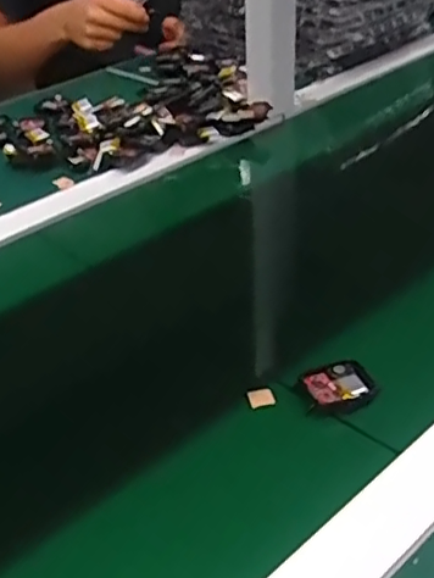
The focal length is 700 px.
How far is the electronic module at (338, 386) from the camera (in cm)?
45.5
